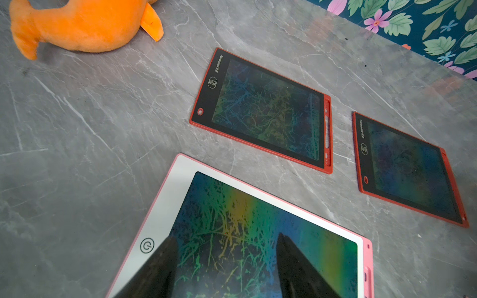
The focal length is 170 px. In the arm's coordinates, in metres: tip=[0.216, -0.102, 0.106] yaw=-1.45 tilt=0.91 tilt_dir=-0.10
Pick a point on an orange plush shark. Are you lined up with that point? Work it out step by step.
Orange plush shark: at (93, 26)
Where the gripper would land if lowered straight down: (210, 235)
Error right in the image ≈ -0.152 m
Error up in the image ≈ 0.211 m
Image right, in the arm's axes = (cos(yaw), sin(yaw)) = (cos(-1.45), sin(-1.45)) = (0.121, -0.993)
Image up, in the arm's axes = (-sin(yaw), cos(yaw)) = (0.993, 0.121)
Move = error right * image right + error up * image up = -0.152 * (0.121, -0.993) + 0.211 * (0.993, 0.121) = (0.191, 0.176) m
Goal = tip + move = (0.216, -0.102) + (0.191, 0.176) = (0.407, 0.074) m
Distance to move = sqrt(0.191^2 + 0.176^2) = 0.260 m
Lined up (within 0.02 m)? 0.260 >= 0.02, so no
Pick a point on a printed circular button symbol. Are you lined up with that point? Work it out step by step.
Printed circular button symbol: at (148, 242)
Where the gripper would land if lowered straight down: (210, 235)
Error right in the image ≈ -0.061 m
Error up in the image ≈ -0.005 m
Image right, in the arm's axes = (cos(yaw), sin(yaw)) = (cos(-1.45), sin(-1.45)) = (0.121, -0.993)
Image up, in the arm's axes = (-sin(yaw), cos(yaw)) = (0.993, 0.121)
Move = error right * image right + error up * image up = -0.061 * (0.121, -0.993) + (-0.005) * (0.993, 0.121) = (-0.012, 0.060) m
Goal = tip + move = (0.216, -0.102) + (-0.012, 0.060) = (0.204, -0.042) m
Distance to move = sqrt((-0.012)^2 + 0.060^2) = 0.061 m
Lined up (within 0.02 m)? 0.061 >= 0.02, so no
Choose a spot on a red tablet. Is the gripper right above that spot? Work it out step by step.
Red tablet: at (405, 172)
Where the gripper would land if lowered straight down: (210, 235)
Error right in the image ≈ 0.339 m
Error up in the image ≈ 0.088 m
Image right, in the arm's axes = (cos(yaw), sin(yaw)) = (cos(-1.45), sin(-1.45)) = (0.121, -0.993)
Image up, in the arm's axes = (-sin(yaw), cos(yaw)) = (0.993, 0.121)
Move = error right * image right + error up * image up = 0.339 * (0.121, -0.993) + 0.088 * (0.993, 0.121) = (0.128, -0.326) m
Goal = tip + move = (0.216, -0.102) + (0.128, -0.326) = (0.344, -0.428) m
Distance to move = sqrt(0.128^2 + (-0.326)^2) = 0.350 m
Lined up (within 0.02 m)? 0.350 >= 0.02, so no
